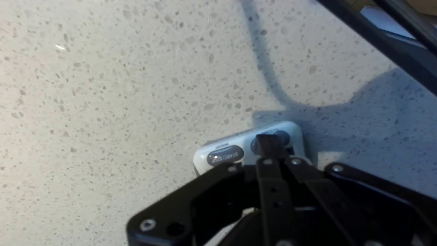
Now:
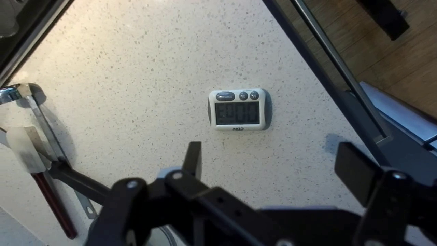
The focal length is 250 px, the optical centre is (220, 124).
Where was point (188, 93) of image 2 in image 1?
[156, 164]
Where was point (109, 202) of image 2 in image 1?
on the gripper
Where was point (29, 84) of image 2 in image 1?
out of view
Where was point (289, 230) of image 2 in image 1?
on the gripper
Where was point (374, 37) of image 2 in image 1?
out of view
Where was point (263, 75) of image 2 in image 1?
[282, 93]
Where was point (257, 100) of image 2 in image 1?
[289, 145]
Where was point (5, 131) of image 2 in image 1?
out of view
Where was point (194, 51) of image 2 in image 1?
[132, 93]
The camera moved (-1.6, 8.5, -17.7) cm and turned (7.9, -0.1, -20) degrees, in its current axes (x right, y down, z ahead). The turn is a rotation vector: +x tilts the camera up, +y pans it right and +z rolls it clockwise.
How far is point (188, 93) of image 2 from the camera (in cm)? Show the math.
In image 1: (156, 164)
Lens distortion: small
With the camera's turn undone = (156, 164) rotated by (-7.9, 0.1, 20) degrees = (139, 174)
Disparity in y = 174 - 93 = 81 px
Pixels from centre = 174 - 124 = 50 px
Depth = (focal length * move down - pixels from centre * move ahead) / disparity = (250 * 8.5 - 50 * (-17.7)) / 81 = (2125 - (-885)) / 81 = 3010 / 81 = 37.2 cm
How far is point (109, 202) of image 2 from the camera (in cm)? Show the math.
In image 1: it moves with the camera, so can't triangulate
Depth by eye: about 9.7 cm
